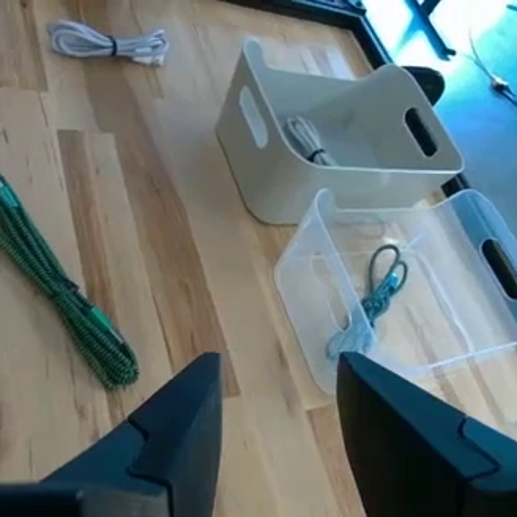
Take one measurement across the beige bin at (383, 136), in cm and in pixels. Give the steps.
Physical span ≈ 22.2 cm
Edge pixels: (217, 123), (461, 167)
Apparent span = √((461 − 217)² + (167 − 123)²) = 248 px
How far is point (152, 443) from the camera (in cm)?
6.7
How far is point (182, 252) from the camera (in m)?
0.384
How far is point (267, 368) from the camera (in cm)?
36.4
